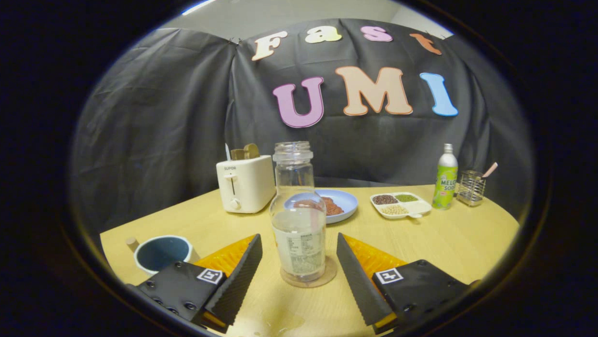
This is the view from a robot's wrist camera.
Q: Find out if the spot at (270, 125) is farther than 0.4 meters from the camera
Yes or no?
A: Yes
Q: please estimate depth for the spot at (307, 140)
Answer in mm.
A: 808 millimeters
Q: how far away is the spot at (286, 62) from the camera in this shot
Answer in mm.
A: 790 millimeters
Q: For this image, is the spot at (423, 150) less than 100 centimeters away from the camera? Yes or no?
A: Yes
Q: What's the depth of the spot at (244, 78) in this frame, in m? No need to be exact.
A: 0.94 meters
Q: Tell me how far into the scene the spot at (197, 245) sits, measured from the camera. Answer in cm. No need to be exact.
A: 26 centimeters
